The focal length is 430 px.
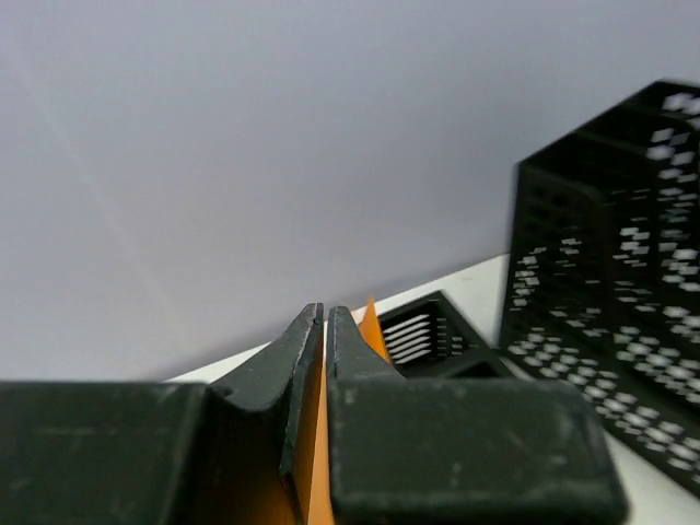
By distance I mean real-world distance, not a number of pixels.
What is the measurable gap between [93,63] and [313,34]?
208 mm

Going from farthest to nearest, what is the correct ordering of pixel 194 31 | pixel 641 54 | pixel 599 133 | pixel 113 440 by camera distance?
pixel 641 54 → pixel 599 133 → pixel 194 31 → pixel 113 440

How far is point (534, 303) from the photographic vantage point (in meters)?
0.450

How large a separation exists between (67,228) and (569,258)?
0.504m

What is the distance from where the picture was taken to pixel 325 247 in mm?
598

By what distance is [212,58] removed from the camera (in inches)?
16.26

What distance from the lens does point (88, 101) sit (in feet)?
1.297

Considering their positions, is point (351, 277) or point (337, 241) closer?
point (337, 241)

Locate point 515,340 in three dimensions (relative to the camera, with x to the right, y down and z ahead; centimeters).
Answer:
(20.5, 8.7, 50.4)

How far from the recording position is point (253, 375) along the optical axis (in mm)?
85

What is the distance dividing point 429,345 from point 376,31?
0.351 meters

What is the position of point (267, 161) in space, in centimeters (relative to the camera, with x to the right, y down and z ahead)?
(-8.6, -12.1, 49.4)

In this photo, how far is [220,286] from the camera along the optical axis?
0.570m

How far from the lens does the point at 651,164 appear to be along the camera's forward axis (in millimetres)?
378

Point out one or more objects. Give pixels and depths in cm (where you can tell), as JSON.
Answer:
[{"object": "small black slotted organiser", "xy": [421, 334], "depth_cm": 49.2}, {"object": "tall black mesh file rack", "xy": [613, 317]}, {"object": "thin orange plastic folder", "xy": [321, 448]}]

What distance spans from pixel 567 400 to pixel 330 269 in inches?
23.31

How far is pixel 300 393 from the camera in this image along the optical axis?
8.7 centimetres

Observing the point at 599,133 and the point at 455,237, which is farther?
the point at 455,237
